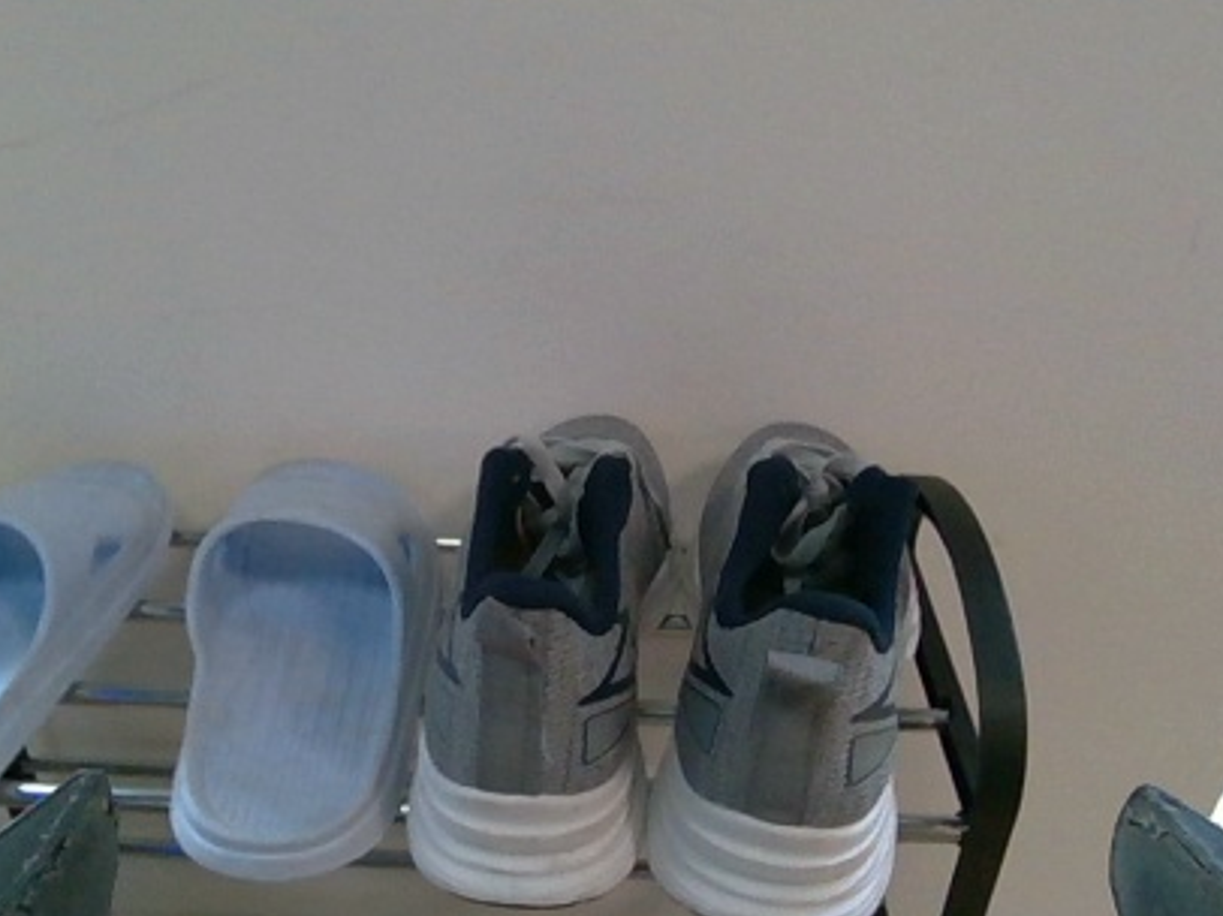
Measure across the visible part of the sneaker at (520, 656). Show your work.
Physical size: about 6.7 cm
Edge pixels: (440, 648), (632, 668)
Apparent size = sqrt((632 - 440)^2 + (668 - 648)^2) = 193 px
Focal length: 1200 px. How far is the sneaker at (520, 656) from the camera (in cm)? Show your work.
Depth = focal length * physical size / apparent size = 1200 * 6.7 / 193 = 41.7 cm
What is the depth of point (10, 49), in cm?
49.9
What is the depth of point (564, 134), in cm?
50.4
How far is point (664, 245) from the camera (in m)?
0.526
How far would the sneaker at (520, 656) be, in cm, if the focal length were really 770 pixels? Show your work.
Depth = focal length * physical size / apparent size = 770 * 6.7 / 193 = 26.7 cm
